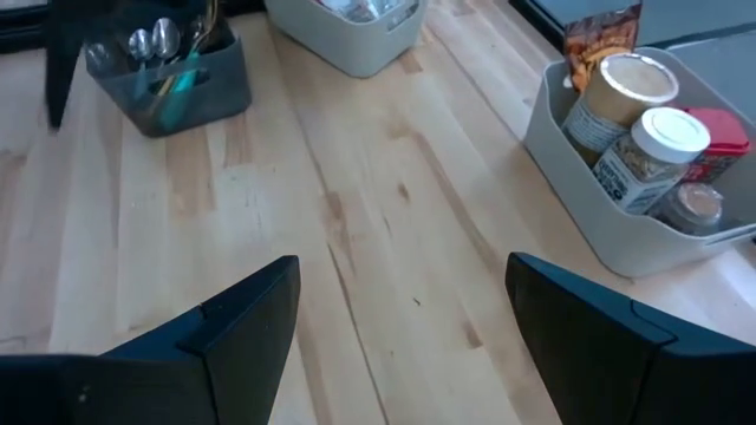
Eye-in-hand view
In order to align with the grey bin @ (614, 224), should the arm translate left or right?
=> My answer: right.
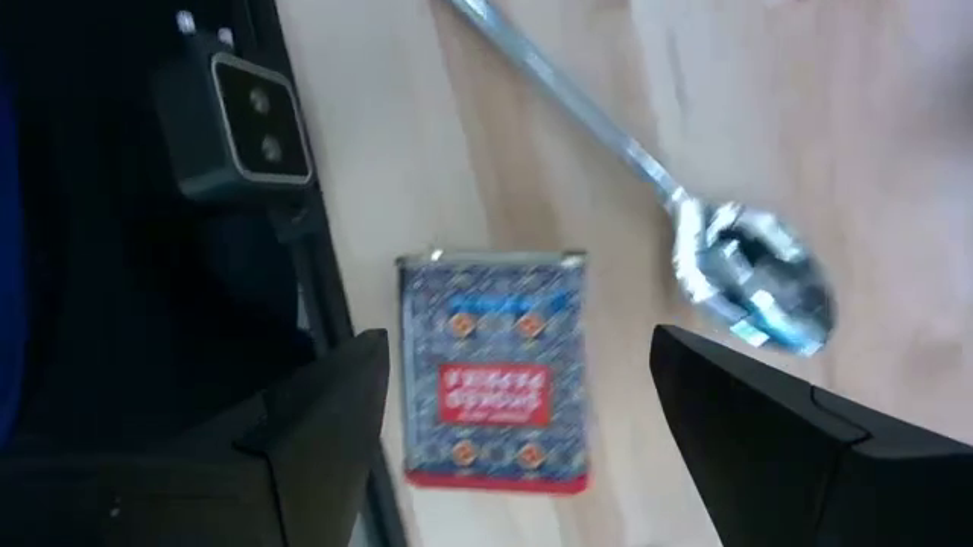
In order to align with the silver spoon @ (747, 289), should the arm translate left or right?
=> My answer: right.
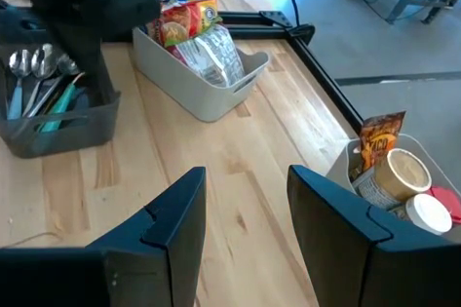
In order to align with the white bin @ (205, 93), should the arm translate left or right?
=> My answer: left.
